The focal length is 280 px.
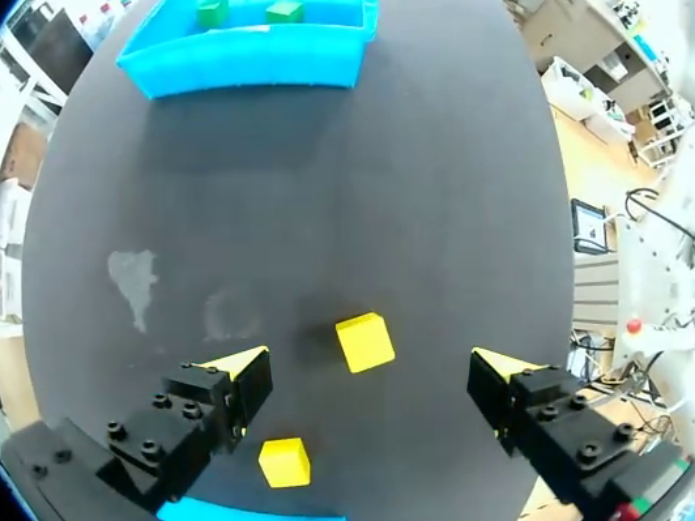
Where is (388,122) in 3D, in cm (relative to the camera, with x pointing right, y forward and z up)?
(3.4, 21.5, 12.0)

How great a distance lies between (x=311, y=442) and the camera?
0.184m

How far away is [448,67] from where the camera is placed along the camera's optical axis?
23.1cm

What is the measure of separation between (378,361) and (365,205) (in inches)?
4.46

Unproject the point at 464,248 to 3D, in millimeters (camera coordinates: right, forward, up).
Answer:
(95, 211, 9)

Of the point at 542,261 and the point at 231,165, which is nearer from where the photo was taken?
the point at 231,165

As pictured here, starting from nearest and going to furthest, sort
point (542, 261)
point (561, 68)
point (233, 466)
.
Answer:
point (233, 466) < point (542, 261) < point (561, 68)

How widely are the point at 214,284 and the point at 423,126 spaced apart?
0.718 ft

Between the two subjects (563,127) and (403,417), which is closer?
(403,417)

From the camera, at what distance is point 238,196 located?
19.7 centimetres

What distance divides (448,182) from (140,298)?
0.279 meters

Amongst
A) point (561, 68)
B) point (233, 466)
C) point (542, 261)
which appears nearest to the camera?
point (233, 466)

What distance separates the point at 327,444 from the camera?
185 mm

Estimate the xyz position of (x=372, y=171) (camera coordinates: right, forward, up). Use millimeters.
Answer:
(20, 209, 70)

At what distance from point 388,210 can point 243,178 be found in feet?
0.384

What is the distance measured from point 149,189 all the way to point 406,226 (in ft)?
0.734

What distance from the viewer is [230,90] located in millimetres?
204

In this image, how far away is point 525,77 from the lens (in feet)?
0.804

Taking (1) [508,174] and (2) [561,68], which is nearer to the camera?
(1) [508,174]

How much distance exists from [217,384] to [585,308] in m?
0.644

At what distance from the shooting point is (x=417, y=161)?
0.214 metres

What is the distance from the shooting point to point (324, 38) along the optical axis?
0.491ft

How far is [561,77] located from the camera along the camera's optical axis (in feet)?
3.120
